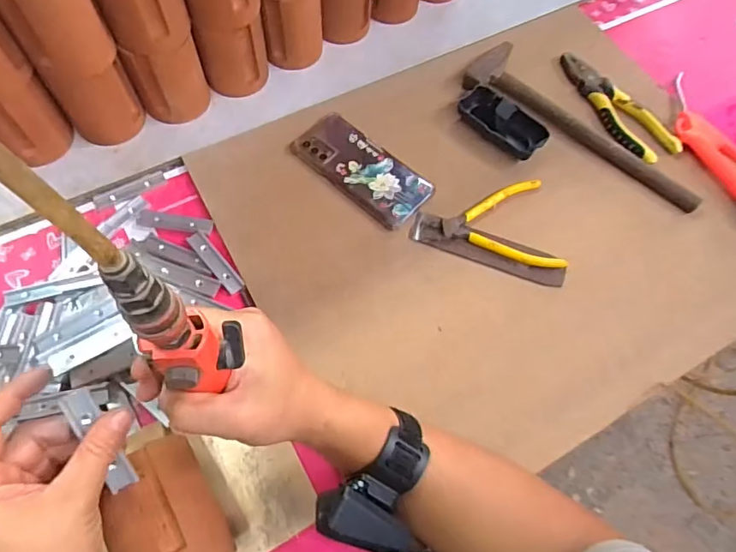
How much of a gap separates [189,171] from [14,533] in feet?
1.303

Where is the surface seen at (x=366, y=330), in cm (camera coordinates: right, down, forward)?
(-0.2, 5.5, 51.0)

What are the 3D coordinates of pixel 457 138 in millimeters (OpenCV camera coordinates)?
(107, -165, 605)

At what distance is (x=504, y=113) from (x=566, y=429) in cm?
35.2

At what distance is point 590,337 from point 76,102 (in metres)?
0.585

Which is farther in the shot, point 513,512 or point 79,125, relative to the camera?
point 79,125

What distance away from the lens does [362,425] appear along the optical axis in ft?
1.198

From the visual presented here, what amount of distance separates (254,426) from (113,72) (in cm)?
41.0

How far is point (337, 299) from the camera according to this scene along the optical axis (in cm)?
52.2

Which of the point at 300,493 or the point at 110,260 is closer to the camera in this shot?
the point at 110,260

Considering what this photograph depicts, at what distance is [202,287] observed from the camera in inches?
20.34

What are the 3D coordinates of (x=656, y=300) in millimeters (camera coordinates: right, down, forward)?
(298, 25, 521)

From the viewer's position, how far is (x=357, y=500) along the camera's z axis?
35.5cm

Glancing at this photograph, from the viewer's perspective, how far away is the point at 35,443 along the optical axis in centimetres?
32.6

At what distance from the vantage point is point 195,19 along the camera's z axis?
52.3 cm

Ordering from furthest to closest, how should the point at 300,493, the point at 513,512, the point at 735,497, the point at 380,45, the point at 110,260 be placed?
the point at 735,497, the point at 380,45, the point at 300,493, the point at 513,512, the point at 110,260

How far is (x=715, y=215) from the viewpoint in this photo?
558mm

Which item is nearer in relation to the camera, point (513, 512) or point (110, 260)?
point (110, 260)

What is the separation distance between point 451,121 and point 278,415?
42.4 centimetres

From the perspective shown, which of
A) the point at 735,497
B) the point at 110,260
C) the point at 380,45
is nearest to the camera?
the point at 110,260

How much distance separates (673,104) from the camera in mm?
620

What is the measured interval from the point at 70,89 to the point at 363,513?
48.9cm

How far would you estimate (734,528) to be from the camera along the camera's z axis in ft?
3.302
